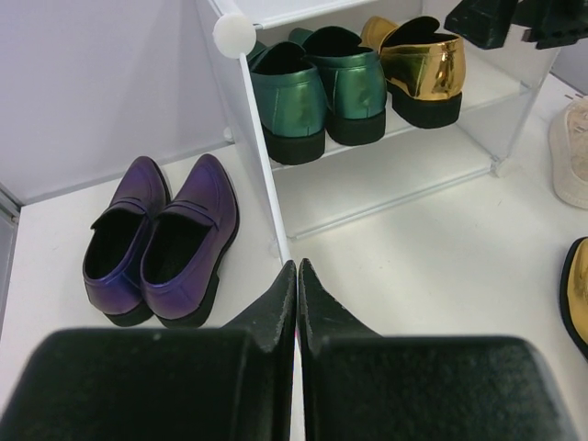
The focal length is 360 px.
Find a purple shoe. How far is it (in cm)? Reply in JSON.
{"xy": [197, 227], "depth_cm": 50.4}
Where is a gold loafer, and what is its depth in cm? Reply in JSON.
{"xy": [424, 60], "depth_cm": 42.0}
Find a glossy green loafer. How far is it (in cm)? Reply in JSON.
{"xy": [350, 68], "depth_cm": 40.1}
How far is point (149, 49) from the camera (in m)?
0.565
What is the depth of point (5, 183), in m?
0.643
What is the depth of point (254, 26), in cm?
31.3
